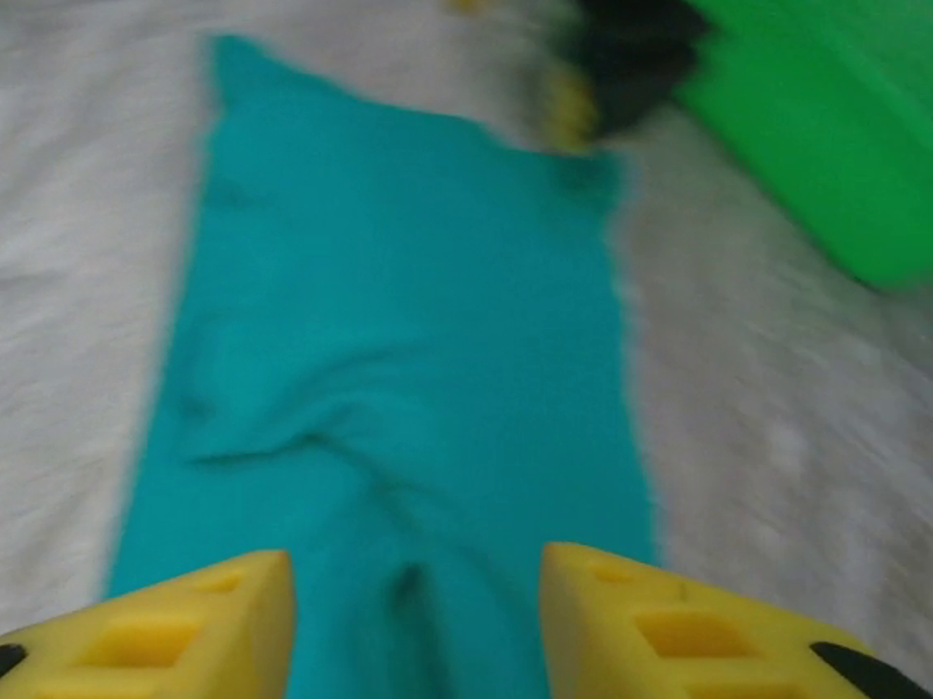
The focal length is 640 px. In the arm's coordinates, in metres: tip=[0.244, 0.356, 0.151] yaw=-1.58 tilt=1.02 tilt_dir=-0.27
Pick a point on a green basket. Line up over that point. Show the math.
Green basket: pixel (814, 89)
Where the gripper would land: (257, 649)
Gap right in the picture ≈ 0.251 m
Gap up in the picture ≈ 0.266 m
Picture right, in the arm's axes = (cos(yaw), sin(yaw)) = (cos(-1.58), sin(-1.58)) = (-0.009, -1.000)
Picture up, in the arm's axes = (-sin(yaw), cos(yaw)) = (1.000, -0.009)
Move = gap right * picture right + gap up * picture up = 0.251 * (-0.009, -1.000) + 0.266 * (1.000, -0.009) = (0.264, -0.253) m
Target = tip + move = (0.244, 0.356) + (0.264, -0.253) = (0.508, 0.103) m
Length of the move = sqrt(0.264^2 + (-0.253)^2) = 0.366 m
Lined up before the move (within 0.02 m)? 0.366 >= 0.02, so no
